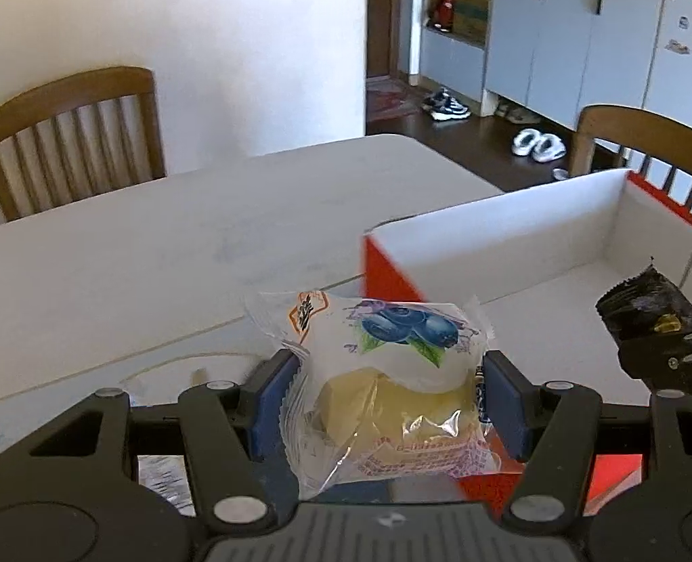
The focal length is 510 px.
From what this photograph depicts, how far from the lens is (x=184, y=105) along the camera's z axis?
47.27 inches

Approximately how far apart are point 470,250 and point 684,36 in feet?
5.782

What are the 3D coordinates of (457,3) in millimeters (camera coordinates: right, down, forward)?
(601, -1546, 2492)

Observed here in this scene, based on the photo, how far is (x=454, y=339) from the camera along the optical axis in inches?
5.89

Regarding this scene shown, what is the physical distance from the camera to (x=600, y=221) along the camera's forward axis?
45.2cm

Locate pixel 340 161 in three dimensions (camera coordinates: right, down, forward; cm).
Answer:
(-0.8, -15.8, 66.6)

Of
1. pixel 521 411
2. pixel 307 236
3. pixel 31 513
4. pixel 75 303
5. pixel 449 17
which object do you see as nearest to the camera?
pixel 31 513

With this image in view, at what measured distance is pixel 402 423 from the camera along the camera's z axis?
136 mm

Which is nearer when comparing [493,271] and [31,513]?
[31,513]

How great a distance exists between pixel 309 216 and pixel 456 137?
2129mm

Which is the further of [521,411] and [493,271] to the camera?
[493,271]

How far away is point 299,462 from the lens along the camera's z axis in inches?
5.50

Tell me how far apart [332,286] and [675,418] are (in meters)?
0.407

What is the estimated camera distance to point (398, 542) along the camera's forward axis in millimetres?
57

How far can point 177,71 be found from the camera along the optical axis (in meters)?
1.139

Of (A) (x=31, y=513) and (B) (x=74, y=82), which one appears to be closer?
(A) (x=31, y=513)

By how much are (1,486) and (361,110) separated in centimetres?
149.6

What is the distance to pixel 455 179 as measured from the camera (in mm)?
631

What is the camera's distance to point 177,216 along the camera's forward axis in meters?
0.569

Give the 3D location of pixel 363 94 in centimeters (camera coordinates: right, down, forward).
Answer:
(4.7, -54.5, 142.6)

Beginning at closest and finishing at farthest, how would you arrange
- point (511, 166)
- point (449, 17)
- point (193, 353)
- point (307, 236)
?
point (193, 353) → point (307, 236) → point (511, 166) → point (449, 17)

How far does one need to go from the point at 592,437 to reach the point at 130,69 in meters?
1.206

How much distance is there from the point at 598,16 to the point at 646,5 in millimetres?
259
